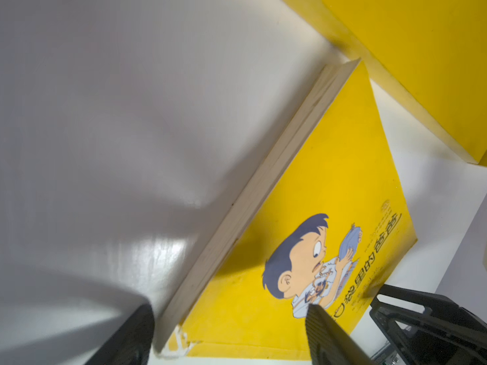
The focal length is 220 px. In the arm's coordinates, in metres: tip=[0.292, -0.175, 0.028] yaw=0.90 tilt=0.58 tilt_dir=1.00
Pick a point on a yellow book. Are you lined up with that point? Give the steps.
Yellow book: at (313, 237)
Where the gripper would land: (218, 303)
Gap right in the picture ≈ 0.061 m
Gap up in the picture ≈ 0.011 m
Picture right, in the arm's axes = (cos(yaw), sin(yaw)) = (cos(0.90), sin(0.90)) = (0.622, 0.783)
Picture up, in the arm's axes = (-sin(yaw), cos(yaw)) = (-0.783, 0.622)
Move = gap right × picture right + gap up × picture up = 0.061 × (0.622, 0.783) + 0.011 × (-0.783, 0.622) = (0.029, 0.055) m
Goal = tip + move = (0.292, -0.175) + (0.029, 0.055) = (0.321, -0.120) m
Length of the move = √(0.029² + 0.055²) = 0.062 m
Lined up (within 0.02 m)? 0.062 ≥ 0.02, so no
